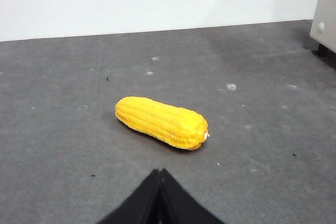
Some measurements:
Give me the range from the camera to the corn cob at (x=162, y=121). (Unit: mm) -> Approx. 321 millimetres.
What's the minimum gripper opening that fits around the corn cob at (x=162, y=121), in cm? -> Approx. 4.2 centimetres.
